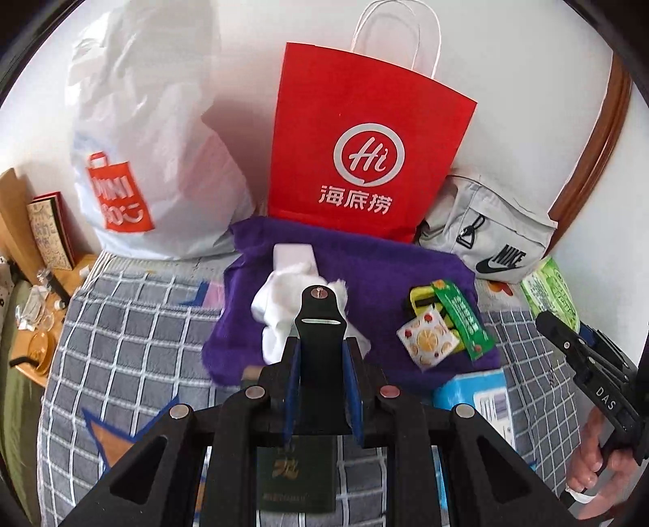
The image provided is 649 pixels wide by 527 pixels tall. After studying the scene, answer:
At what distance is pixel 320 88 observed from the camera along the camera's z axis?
19.9cm

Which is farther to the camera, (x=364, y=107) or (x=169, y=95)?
(x=364, y=107)

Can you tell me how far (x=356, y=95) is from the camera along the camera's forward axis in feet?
0.670

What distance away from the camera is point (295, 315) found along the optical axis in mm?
219

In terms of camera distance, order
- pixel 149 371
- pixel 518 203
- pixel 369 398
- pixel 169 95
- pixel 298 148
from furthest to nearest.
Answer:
pixel 518 203
pixel 298 148
pixel 149 371
pixel 169 95
pixel 369 398

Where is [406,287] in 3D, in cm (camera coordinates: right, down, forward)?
(12.6, 0.9, 35.2)

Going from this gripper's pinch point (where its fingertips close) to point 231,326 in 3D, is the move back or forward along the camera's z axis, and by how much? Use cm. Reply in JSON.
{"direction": "forward", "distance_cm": 9.9}

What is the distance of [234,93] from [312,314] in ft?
1.133

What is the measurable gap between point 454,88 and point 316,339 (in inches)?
17.06

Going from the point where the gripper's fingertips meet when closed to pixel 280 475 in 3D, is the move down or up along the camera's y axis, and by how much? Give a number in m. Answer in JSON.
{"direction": "down", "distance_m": 0.104}

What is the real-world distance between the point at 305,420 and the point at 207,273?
253 mm

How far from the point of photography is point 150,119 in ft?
0.448

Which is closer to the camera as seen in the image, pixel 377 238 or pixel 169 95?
pixel 169 95

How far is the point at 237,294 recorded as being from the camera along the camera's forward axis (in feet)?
0.842

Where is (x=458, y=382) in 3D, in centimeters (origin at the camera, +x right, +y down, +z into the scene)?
(14.4, 10.5, 21.7)

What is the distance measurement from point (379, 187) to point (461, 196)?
0.146m

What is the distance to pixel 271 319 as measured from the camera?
0.211 meters

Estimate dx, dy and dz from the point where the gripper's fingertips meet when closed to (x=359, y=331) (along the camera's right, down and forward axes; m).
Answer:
(0.046, 0.025, 0.163)

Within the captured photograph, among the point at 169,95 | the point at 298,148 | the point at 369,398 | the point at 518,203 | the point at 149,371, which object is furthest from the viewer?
the point at 518,203

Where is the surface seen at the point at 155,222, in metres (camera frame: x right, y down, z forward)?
(-0.174, -0.062, 0.216)

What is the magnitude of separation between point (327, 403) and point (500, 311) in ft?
1.397

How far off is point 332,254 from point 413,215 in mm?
132

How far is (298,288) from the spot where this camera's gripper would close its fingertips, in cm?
13.2

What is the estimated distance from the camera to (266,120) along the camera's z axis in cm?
30.8

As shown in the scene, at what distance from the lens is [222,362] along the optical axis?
196mm

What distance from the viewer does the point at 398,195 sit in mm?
305
